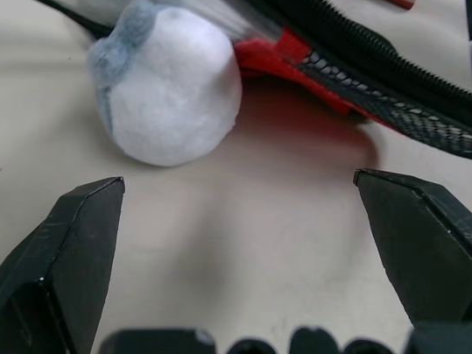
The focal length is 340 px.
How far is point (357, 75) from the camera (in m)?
0.110
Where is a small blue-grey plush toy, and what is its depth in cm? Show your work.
Position in the image: (165, 69)
Opposite edges: (115, 141), (216, 26)
Span in pixels = √((216 - 115)² + (141 - 26)²) = 153 px
Actual span ≈ 7.0 cm
Depth = focal length × actual span / span in pixels = 340 × 7.0 / 153 = 15.6 cm
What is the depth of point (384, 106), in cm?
12.4
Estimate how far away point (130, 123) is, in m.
0.147
